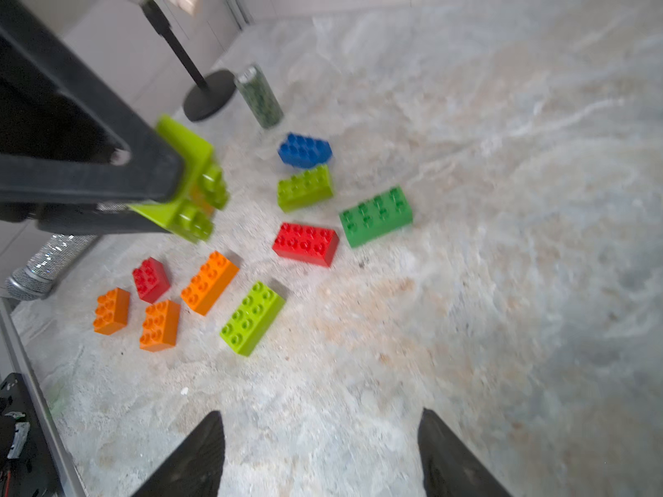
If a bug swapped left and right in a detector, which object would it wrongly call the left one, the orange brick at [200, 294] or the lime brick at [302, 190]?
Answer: The lime brick.
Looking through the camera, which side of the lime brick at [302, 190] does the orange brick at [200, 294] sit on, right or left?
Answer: Left.
